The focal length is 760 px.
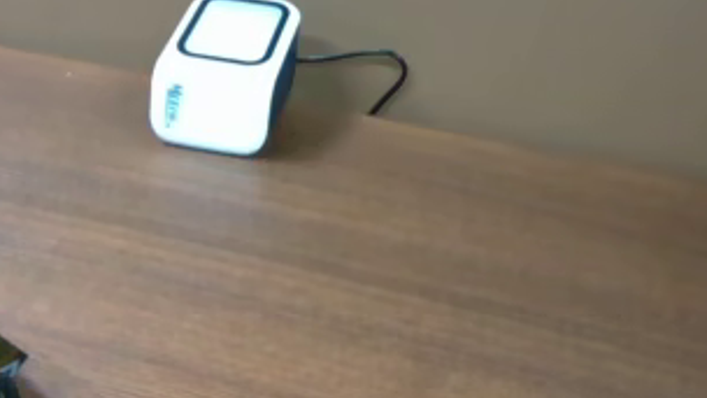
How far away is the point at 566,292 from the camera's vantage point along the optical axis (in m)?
0.451

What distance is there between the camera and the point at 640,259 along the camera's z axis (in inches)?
19.30

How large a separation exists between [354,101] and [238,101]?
0.151 meters

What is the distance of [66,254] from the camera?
0.437 metres

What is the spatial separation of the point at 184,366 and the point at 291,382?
0.168 ft

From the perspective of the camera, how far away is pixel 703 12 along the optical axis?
0.556 m

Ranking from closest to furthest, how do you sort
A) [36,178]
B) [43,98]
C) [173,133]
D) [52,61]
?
[36,178]
[173,133]
[43,98]
[52,61]

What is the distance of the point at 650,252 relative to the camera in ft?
1.641

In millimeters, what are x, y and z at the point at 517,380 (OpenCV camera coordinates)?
(82, 90, 382)

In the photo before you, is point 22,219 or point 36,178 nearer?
point 22,219

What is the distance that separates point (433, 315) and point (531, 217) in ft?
0.460

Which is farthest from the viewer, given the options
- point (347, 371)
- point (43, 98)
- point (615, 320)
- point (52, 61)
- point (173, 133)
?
point (52, 61)

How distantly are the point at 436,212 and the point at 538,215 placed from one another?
7.4 cm

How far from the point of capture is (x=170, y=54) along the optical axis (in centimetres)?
55.1

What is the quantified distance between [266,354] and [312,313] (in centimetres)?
4.1

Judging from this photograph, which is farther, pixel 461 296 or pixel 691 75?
pixel 691 75

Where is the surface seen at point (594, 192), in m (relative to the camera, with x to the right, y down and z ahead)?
(0.183, -0.005, 0.566)

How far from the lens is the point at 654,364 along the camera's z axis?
0.402 m

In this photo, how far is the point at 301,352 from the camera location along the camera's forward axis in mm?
386

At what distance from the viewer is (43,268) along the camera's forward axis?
42.5 centimetres

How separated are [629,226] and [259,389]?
0.296 metres

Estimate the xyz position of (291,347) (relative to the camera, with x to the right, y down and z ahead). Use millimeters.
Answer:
(-30, 74, 389)
